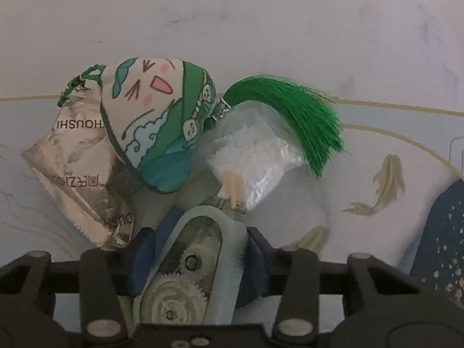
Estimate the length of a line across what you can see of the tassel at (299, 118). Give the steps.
Physical span ≈ 6.7 cm
Edge pixels: (248, 77), (340, 151)
Span in the image = sqrt((340 - 248)^2 + (151 - 77)^2) = 118 px
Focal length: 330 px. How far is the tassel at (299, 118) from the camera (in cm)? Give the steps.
Depth = focal length * physical span / span in the image = 330 * 6.7 / 118 = 18.7 cm
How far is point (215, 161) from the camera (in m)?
0.172
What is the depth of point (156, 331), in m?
0.055
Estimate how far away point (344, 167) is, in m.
0.184
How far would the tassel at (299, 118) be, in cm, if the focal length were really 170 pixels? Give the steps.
Depth = focal length * physical span / span in the image = 170 * 6.7 / 118 = 9.7 cm
